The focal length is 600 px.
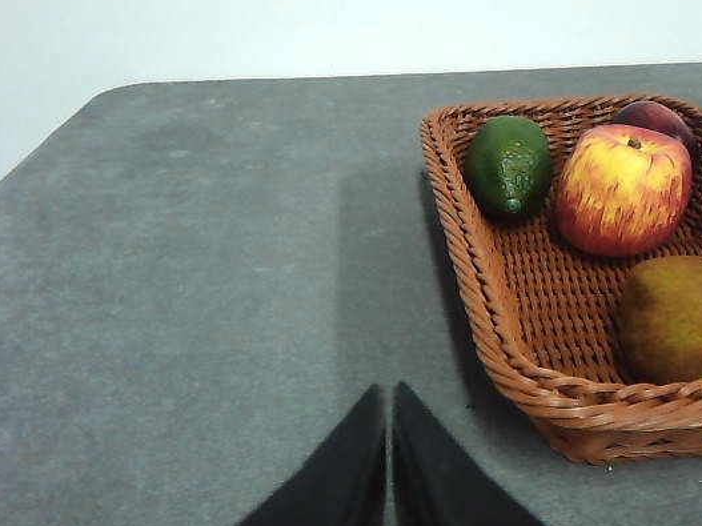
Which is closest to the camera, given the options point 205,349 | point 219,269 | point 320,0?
point 205,349

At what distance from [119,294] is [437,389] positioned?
19.3cm

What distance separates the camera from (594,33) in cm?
66.0

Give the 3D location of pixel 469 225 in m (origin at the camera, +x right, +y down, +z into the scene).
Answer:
(0.057, -0.018, 0.286)

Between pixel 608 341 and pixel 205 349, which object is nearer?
pixel 608 341

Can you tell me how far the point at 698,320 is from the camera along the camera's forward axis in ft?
0.77

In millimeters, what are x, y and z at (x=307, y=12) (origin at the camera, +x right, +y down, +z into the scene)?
(-46, -268, 649)

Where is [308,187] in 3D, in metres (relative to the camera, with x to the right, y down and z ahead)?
(-0.032, -0.058, 0.462)

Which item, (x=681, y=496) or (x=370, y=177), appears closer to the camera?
(x=681, y=496)

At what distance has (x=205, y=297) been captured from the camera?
0.35 m

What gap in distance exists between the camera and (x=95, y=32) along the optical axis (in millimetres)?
667

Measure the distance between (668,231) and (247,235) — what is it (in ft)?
0.84

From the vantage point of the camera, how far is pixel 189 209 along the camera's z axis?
440 millimetres

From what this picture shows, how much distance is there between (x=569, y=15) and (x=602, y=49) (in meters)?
0.06

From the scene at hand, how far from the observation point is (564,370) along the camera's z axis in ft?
0.90

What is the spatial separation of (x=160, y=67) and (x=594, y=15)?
1.580 ft

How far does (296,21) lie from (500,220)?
39.7 centimetres

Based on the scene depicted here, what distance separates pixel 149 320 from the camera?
0.34 metres

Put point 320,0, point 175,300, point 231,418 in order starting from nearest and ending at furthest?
1. point 231,418
2. point 175,300
3. point 320,0

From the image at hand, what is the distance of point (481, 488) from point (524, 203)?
0.969 feet

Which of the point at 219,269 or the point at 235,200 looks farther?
the point at 235,200

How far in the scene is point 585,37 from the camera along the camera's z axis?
66.3 cm

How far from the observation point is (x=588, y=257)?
1.137 ft
